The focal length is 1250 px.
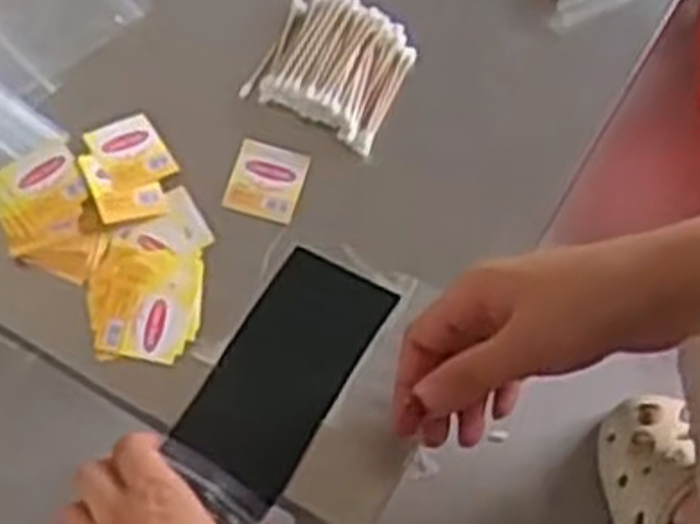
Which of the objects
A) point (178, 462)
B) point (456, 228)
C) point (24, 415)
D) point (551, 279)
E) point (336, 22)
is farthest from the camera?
point (24, 415)

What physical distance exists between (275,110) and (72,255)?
0.14 m

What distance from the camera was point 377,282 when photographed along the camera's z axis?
66.4 centimetres

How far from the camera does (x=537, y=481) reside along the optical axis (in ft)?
3.41

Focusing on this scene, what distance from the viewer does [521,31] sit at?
0.73m

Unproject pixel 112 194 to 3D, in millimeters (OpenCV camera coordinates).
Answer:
(-127, -36, 663)

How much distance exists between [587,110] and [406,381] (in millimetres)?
258

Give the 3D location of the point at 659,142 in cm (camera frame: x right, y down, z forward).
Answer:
(26.8, -10.4, 110.4)

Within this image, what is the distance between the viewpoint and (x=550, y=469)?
103.5 cm

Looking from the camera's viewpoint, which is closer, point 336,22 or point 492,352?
point 492,352

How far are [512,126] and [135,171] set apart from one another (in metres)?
0.23

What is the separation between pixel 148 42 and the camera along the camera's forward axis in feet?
2.29

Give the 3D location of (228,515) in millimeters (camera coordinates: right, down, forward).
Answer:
(-59, 124, 610)

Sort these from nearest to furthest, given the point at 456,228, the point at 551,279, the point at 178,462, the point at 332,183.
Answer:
1. the point at 551,279
2. the point at 178,462
3. the point at 332,183
4. the point at 456,228

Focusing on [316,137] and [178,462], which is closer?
[178,462]

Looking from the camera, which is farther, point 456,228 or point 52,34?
point 456,228

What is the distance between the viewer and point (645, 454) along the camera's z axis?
101.7 cm

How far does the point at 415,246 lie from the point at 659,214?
1.323ft

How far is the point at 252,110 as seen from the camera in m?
0.69

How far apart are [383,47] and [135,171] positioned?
153 millimetres

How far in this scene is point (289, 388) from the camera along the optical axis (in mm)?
641

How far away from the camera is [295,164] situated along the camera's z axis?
68.6 cm

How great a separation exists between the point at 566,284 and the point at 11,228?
29.9cm
